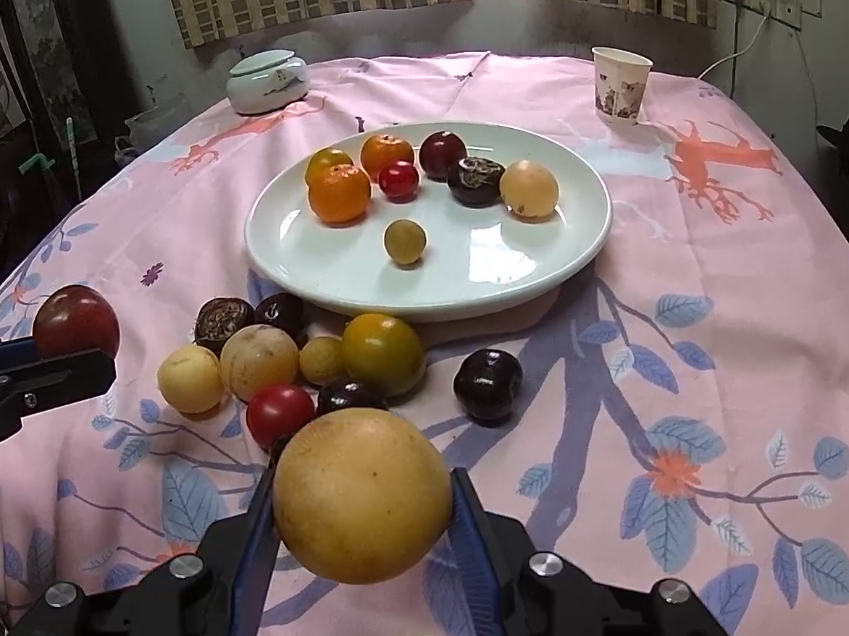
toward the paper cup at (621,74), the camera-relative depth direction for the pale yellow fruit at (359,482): farther
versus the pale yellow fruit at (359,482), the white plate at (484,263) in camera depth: farther
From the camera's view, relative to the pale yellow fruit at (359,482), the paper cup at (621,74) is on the right.
